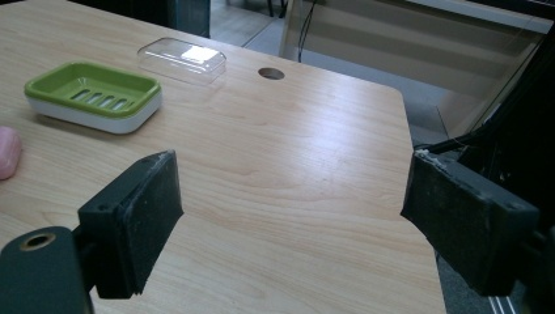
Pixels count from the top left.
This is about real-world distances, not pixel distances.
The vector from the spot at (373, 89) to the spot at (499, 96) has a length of 110cm.
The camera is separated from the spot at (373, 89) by 53cm.
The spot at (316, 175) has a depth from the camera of 33cm.
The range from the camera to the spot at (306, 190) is 31cm.
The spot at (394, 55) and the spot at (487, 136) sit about 52cm from each other.
